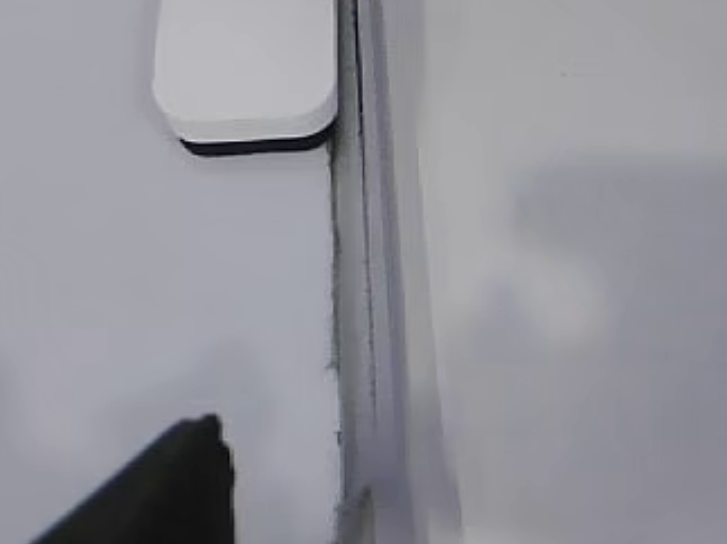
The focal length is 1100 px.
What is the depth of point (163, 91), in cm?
37.6
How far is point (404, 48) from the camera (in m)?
0.446
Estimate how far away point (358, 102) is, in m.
0.418
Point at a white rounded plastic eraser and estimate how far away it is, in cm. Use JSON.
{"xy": [246, 43], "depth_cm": 38.6}
